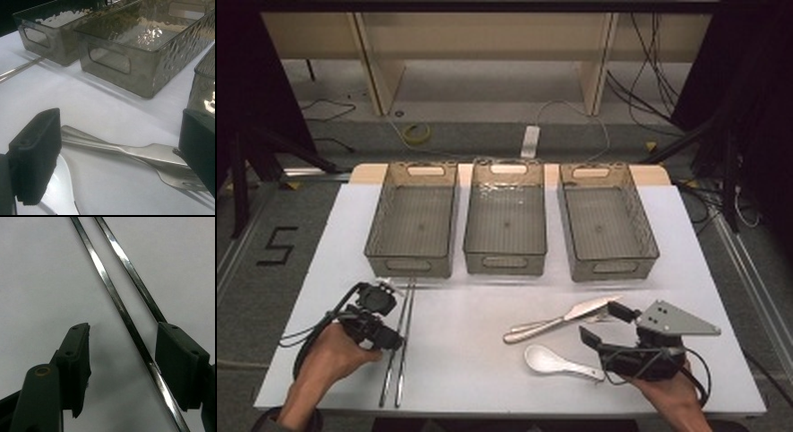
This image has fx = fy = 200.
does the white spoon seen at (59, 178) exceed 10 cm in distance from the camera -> yep
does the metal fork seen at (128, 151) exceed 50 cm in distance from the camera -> nope
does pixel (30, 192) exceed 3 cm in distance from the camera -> yep
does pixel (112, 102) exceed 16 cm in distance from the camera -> yep
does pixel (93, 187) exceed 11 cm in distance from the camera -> yep
